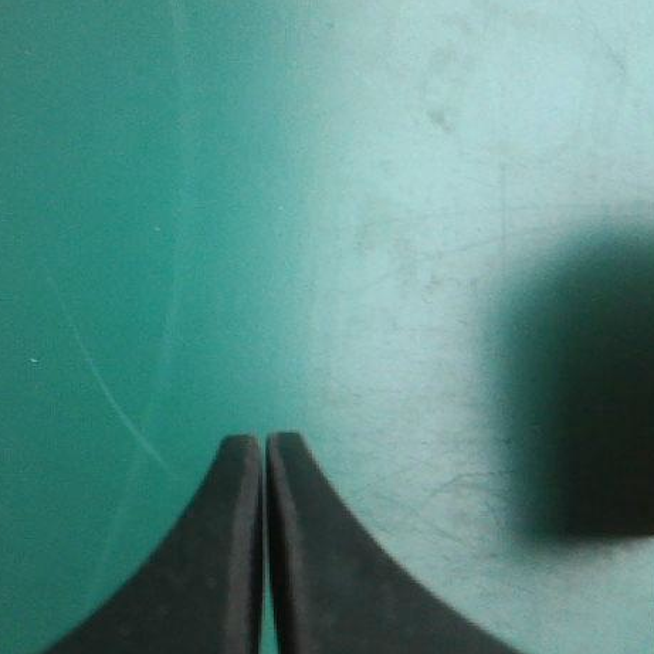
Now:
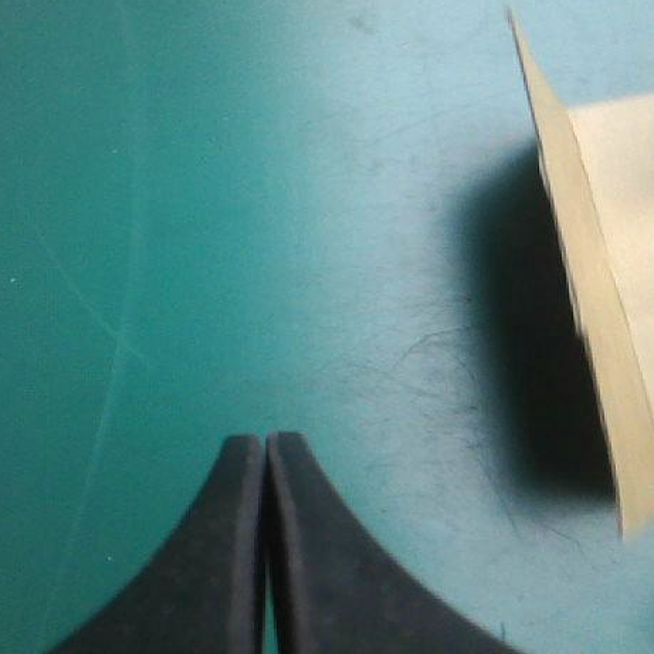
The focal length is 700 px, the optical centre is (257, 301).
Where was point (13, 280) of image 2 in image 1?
[36, 357]
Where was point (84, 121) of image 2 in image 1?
[125, 188]
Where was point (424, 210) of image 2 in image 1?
[480, 340]
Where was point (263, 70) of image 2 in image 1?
[325, 157]
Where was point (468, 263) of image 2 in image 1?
[518, 404]
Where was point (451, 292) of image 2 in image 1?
[497, 434]
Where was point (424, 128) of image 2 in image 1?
[492, 249]
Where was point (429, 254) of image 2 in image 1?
[478, 389]
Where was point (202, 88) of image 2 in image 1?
[257, 169]
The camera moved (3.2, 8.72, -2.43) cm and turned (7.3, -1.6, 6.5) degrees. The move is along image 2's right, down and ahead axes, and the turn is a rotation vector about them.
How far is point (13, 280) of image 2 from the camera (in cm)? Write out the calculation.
Same point in image 1: (36, 357)
Lens distortion: small
Corrected for the turn = (36, 357) rotated by (-7.3, 1.6, -6.5) degrees = (66, 471)
Parallax in y = 471 - 280 = 191 px
Pixels from centre = 471 - 301 = 170 px
Depth = (focal length * move down - pixels from centre * move ahead) / parallax = (700 * 8.72 - 170 * (-2.43)) / 191 = (6104 - (-413.1)) / 191 = 6517.1 / 191 = 34.1 cm
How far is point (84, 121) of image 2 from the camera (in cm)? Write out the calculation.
Same point in image 1: (125, 188)
Lens distortion: small
Corrected for the turn = (125, 188) rotated by (-7.3, 1.6, -6.5) degrees = (140, 293)
Parallax in y = 293 - 121 = 172 px
Pixels from centre = 293 - 301 = -8 px
Depth = (focal length * move down - pixels from centre * move ahead) / parallax = (700 * 8.72 - (-8) * (-2.43)) / 172 = (6104 - 19.44) / 172 = 6084.56 / 172 = 35.4 cm
